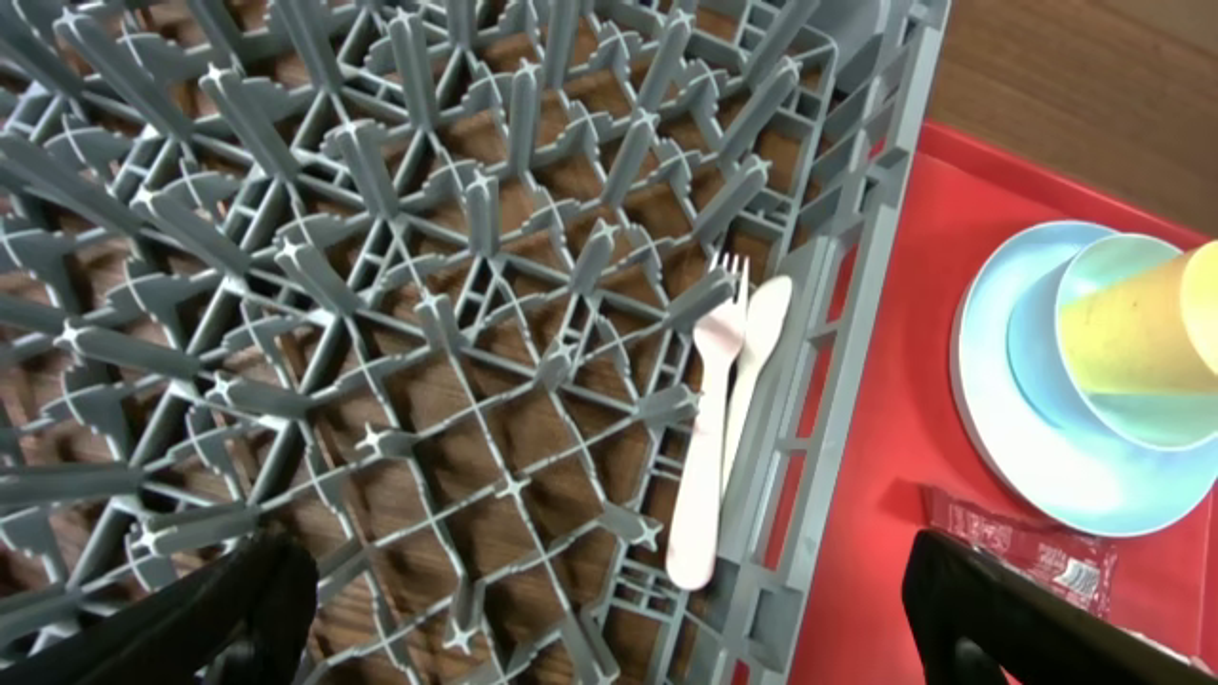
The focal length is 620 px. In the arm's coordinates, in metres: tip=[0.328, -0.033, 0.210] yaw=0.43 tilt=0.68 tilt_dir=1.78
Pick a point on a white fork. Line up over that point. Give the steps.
White fork: at (708, 438)
Going straight down, the gripper lands at: (529, 501)
Gap right in the picture: about 0.080 m
Gap up in the picture: about 0.030 m
Picture right, in the arm's axes = (cos(yaw), sin(yaw)) = (cos(0.43), sin(0.43)) = (0.909, 0.417)
Picture up, in the arm's axes = (-sin(yaw), cos(yaw)) = (-0.417, 0.909)
Move = gap right * picture right + gap up * picture up = 0.080 * (0.909, 0.417) + 0.030 * (-0.417, 0.909) = (0.060, 0.061) m
Target = tip + move = (0.328, -0.033) + (0.060, 0.061) = (0.388, 0.028) m
Distance to move = sqrt(0.060^2 + 0.061^2) = 0.086 m
Lined up before moving (within 0.02 m)? 0.086 >= 0.02, so no
